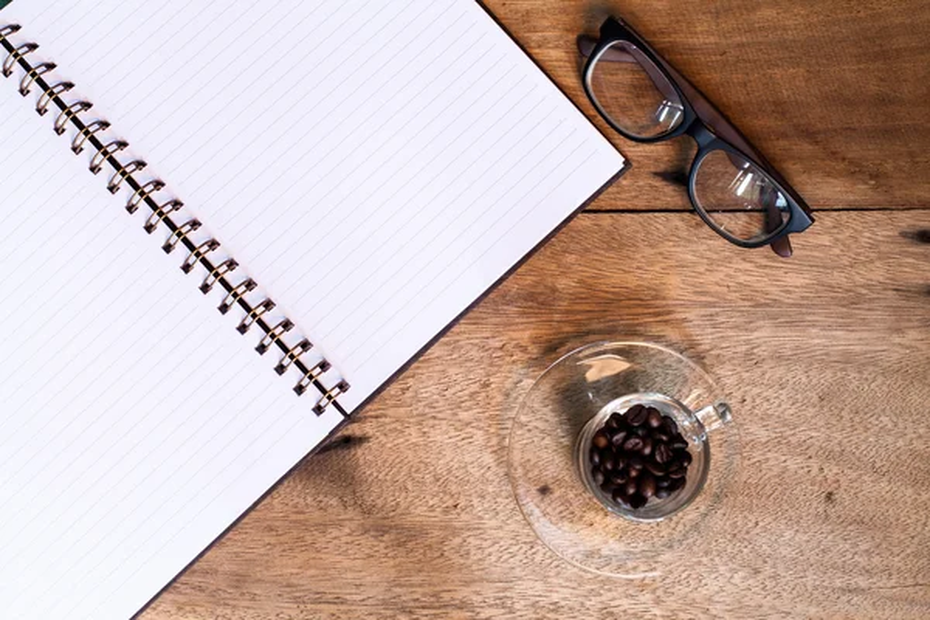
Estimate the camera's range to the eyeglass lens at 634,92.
Approximately 29.3 inches
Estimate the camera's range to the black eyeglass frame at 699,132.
Approximately 28.8 inches
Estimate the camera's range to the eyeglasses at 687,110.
Approximately 28.7 inches
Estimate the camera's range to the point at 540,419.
Approximately 29.3 inches
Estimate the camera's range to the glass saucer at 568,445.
Approximately 29.4 inches
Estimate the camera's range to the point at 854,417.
Approximately 29.4 inches
